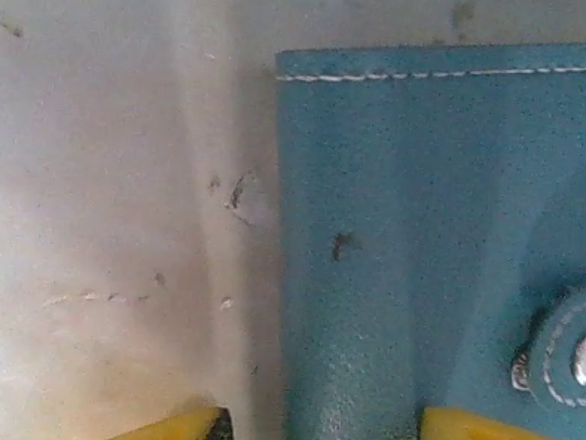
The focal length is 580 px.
the small teal-blue snap-strap notebook at pixel column 472, row 225 range from camera (metres) ... 0.082
point column 30, row 254 distance from lens (metres) ... 0.082
distance camera to point column 189, row 234 (metres) ... 0.087
depth at point column 503, row 136 (metres) ... 0.079
